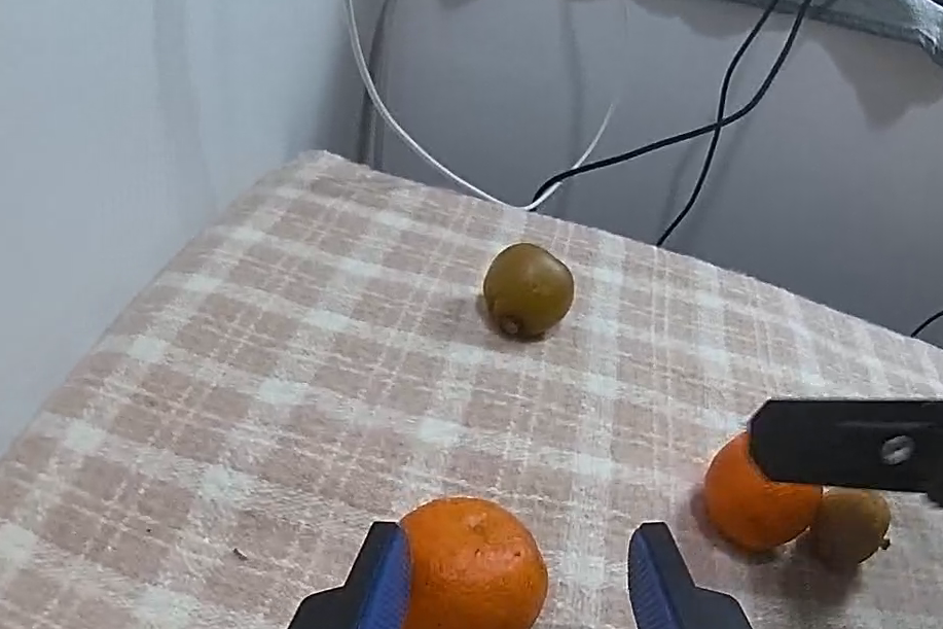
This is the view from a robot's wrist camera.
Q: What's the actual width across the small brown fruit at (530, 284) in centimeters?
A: 3.2cm.
